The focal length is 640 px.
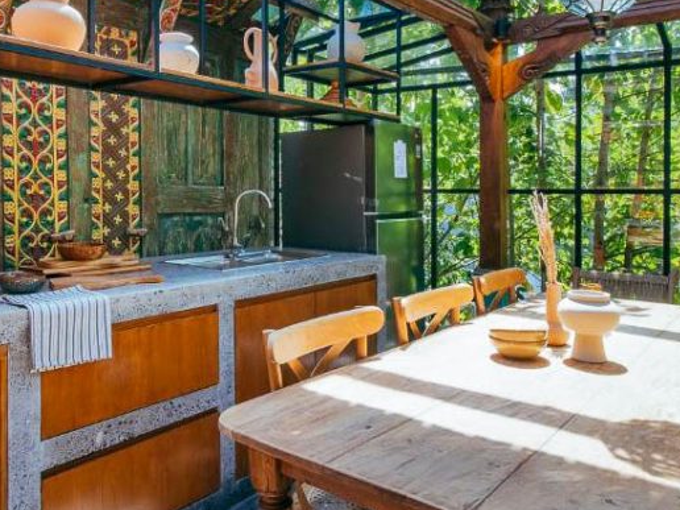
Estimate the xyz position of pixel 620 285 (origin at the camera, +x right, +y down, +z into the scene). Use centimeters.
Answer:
(172, 19, 398)

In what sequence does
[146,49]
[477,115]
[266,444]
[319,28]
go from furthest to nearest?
[477,115], [319,28], [146,49], [266,444]

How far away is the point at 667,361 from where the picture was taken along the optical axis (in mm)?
2029

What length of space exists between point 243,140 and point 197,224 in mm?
640

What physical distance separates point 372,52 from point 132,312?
3.22 m

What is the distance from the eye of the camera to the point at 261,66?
322 cm

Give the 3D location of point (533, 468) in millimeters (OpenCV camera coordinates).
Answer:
(373, 413, 1244)

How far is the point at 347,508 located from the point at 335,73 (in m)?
2.73

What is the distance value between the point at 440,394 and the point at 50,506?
1308 millimetres

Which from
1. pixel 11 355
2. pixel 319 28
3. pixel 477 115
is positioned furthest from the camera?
pixel 477 115

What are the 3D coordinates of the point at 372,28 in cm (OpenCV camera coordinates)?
(22, -156, 446)

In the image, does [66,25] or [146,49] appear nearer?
[66,25]

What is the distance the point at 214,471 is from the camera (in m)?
2.60

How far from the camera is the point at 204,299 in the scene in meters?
2.54

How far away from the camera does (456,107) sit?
5296 millimetres

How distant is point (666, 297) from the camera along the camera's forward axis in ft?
12.6

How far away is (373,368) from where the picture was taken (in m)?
1.89

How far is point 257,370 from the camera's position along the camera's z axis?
9.30ft

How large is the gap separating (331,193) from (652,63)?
2.17m

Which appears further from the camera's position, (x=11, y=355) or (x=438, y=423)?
(x=11, y=355)

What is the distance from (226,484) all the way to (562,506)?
73.0 inches

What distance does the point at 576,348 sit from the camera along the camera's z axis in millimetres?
2042

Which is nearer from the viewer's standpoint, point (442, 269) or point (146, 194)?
point (146, 194)
